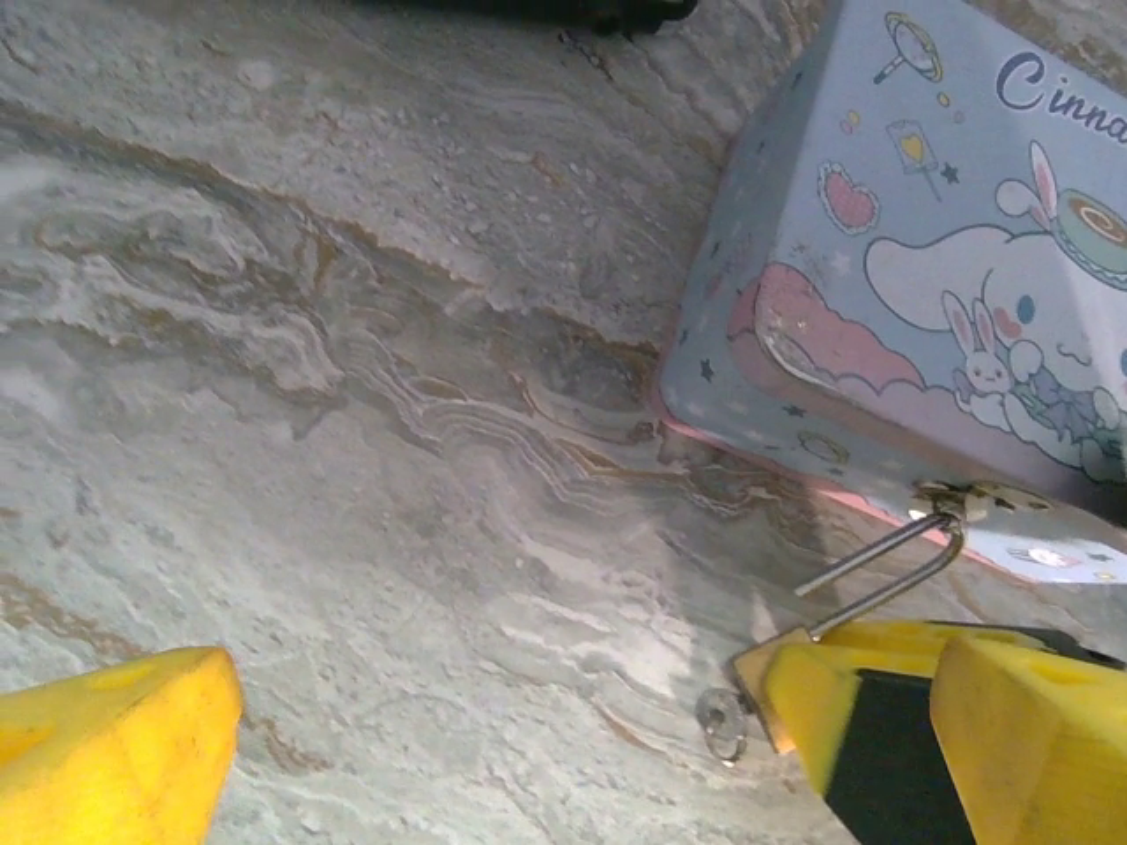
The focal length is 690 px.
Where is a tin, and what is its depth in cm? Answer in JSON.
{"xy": [881, 264], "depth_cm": 16.9}
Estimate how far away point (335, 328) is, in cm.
20.6
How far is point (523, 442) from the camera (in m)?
0.21
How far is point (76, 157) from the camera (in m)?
0.20
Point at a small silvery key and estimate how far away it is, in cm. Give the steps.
Location: (721, 722)
Endpoints: (721, 689), (721, 761)
Apparent size = 761 - 689 = 72 px
Real size: about 2.1 cm
Distance from the camera = focal length * real size / apparent size = 690 * 2.1 / 72 = 20.1 cm
